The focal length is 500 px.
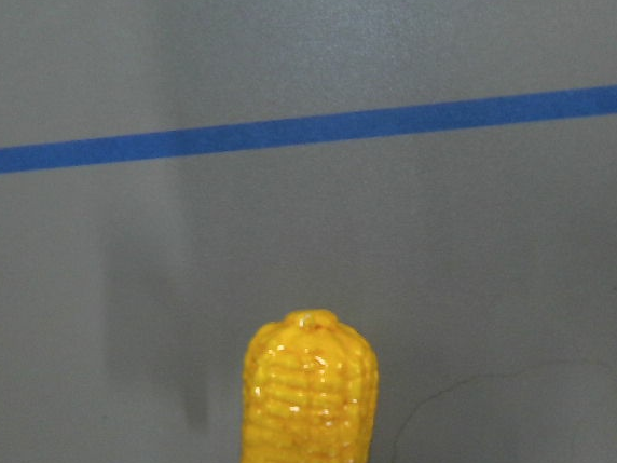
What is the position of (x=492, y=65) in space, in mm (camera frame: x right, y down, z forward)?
(65, -59, 177)

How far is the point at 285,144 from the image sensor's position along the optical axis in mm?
181

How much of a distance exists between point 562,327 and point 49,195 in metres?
0.19

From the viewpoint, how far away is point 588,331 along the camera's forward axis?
176 millimetres

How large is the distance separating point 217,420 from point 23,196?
112 millimetres

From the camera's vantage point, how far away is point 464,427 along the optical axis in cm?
17.9

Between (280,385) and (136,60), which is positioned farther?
(136,60)

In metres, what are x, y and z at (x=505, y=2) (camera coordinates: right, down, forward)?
(0.069, -0.080, 0.175)

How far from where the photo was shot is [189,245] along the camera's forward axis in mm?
182

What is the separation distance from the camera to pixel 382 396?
181mm

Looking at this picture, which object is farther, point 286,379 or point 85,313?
point 85,313

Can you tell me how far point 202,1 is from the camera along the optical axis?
7.14 inches

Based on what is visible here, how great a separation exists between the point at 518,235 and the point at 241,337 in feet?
0.34

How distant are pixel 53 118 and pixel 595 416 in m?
0.23

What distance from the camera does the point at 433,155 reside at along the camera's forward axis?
17.7 cm

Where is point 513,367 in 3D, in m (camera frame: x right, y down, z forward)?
(0.072, 0.048, 0.177)

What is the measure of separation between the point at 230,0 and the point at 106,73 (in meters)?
0.05

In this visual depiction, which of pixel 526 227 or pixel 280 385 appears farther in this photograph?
pixel 526 227

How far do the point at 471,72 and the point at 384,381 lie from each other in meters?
0.12

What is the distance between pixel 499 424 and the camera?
0.18 m

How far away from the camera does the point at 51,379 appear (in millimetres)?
187
